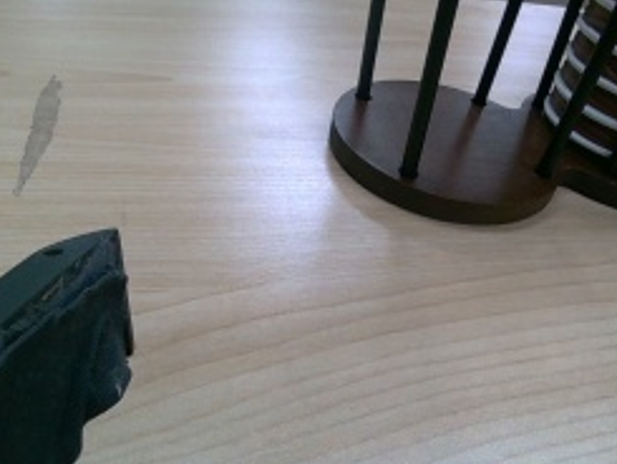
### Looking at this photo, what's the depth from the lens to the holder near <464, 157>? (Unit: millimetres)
Roughly 234 millimetres.

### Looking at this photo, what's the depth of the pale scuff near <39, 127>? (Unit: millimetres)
Roughly 227 millimetres.

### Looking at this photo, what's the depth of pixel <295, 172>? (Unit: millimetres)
Roughly 227 millimetres.

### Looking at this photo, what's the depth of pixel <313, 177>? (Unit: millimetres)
Roughly 227 millimetres.

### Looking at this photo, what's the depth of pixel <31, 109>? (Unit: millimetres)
Roughly 237 millimetres.

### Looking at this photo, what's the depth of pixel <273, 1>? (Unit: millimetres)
Roughly 397 millimetres.

